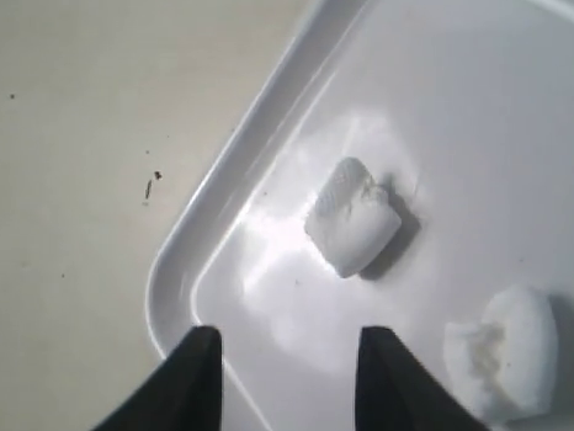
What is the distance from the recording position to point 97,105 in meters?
0.299

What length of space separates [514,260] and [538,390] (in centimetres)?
3.4

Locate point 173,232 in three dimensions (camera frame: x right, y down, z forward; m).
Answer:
(-0.045, 0.007, 0.240)

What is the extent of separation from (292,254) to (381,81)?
6.5 centimetres

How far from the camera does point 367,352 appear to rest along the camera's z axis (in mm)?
105

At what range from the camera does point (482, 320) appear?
0.167m

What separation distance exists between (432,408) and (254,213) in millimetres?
144

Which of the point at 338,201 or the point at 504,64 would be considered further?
the point at 338,201

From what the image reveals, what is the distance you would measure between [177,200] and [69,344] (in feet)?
0.306

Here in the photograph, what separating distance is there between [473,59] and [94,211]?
18.9cm

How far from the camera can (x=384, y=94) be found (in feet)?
0.639

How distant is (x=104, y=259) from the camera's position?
11.04 inches

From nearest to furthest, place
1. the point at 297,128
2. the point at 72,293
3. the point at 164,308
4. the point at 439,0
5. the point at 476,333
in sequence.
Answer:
the point at 476,333
the point at 439,0
the point at 297,128
the point at 164,308
the point at 72,293

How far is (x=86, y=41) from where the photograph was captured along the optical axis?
1.019 ft

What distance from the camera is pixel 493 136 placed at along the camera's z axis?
171 millimetres

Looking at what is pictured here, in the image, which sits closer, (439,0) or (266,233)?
(439,0)

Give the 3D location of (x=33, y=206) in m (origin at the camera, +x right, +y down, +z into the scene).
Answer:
(-0.133, -0.005, 0.322)

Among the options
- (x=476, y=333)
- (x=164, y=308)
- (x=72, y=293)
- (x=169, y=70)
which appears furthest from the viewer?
(x=72, y=293)

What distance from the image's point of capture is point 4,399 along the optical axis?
0.315 meters

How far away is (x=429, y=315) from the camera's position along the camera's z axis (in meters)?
0.177

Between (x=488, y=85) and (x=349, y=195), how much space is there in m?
0.052

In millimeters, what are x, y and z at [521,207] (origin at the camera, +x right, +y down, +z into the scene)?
(64, -2, 164)

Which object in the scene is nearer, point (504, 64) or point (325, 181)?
point (504, 64)
